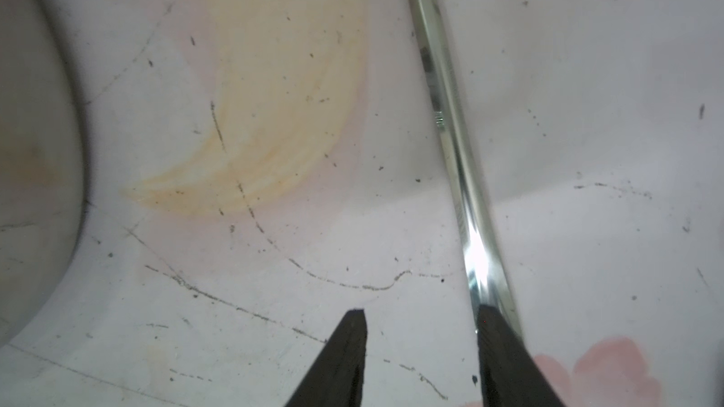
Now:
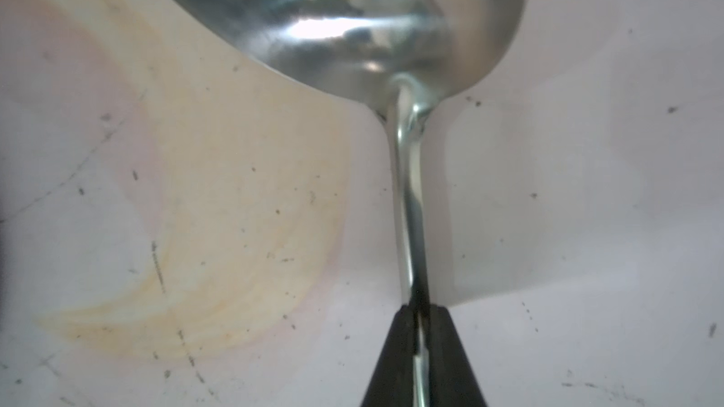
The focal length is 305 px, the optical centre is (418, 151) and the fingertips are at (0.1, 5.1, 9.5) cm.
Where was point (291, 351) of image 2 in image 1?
[334, 189]
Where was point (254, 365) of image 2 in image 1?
[304, 208]
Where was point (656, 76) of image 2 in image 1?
out of view
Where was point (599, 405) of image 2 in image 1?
[611, 204]
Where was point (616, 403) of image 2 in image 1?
[625, 199]
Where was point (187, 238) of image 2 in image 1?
[238, 93]
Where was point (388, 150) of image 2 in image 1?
out of view
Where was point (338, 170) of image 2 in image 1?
[358, 7]
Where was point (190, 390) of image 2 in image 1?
[253, 242]
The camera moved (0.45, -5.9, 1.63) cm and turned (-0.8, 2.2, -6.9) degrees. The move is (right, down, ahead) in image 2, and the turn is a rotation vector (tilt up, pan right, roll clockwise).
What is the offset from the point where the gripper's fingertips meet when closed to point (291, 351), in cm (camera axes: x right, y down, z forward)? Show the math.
Same point in image 1: (334, 189)
Lens distortion: small
With the camera's turn undone = (334, 189) rotated by (0.8, -2.2, 6.9) degrees = (318, 174)
Shift in y = 174 - 351 = -177 px
Pixels from centre = 174 - 151 = 23 px
Depth = (focal length * move down - pixels from centre * move ahead) / shift = (305 * (-5.9) - 23 * 1.63) / (-177) = (-1799.5 - 37.49) / (-177) = -1836.99 / (-177) = 10.4 cm
Right of the camera ~ -4.3 cm
Down from the camera ~ 6.4 cm
From the fingertips = (right, down, depth) - fingertips = (-4.3, 6.4, 10.4) - (0.1, 5.1, 9.5) = (-4.4, 1.3, 0.9) cm
Between the fingers? maybe
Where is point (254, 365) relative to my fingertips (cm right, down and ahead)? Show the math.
Same point in image 1: (304, 208)
Lens distortion: small
With the camera's turn undone = (304, 208) rotated by (0.8, -2.2, 6.9) degrees = (285, 189)
Shift in y = 189 - 365 = -176 px
Pixels from centre = 189 - 151 = 38 px
Depth = (focal length * move down - pixels from centre * move ahead) / shift = (305 * (-5.9) - 38 * 1.63) / (-176) = (-1799.5 - 61.94) / (-176) = -1861.44 / (-176) = 10.6 cm
Right of the camera ~ -5.7 cm
Down from the camera ~ 7.0 cm
From the fingertips = (right, down, depth) - fingertips = (-5.7, 7.0, 10.6) - (0.1, 5.1, 9.5) = (-5.8, 1.9, 1.1) cm
Between the fingers? no
